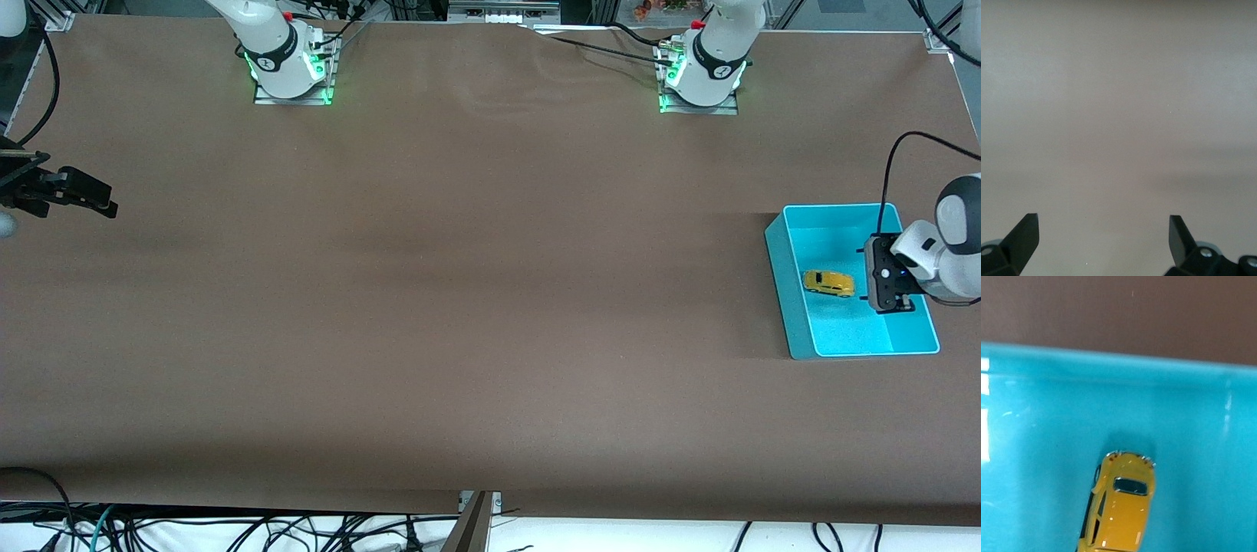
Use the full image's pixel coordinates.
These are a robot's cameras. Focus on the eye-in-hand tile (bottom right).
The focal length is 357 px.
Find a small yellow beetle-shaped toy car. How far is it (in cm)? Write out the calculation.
Position in the image: (1116, 517)
Edges: (1087, 511), (1145, 526)
Size in pixels = √((1145 − 1087)² + (526 − 511)²) = 60 px
True size ≈ 4.3 cm
Depth = focal length × true size ÷ size in pixels = 357 × 4.3 ÷ 60 = 25.6 cm
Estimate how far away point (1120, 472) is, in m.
0.249
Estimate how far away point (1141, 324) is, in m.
0.269
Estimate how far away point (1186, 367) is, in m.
0.185
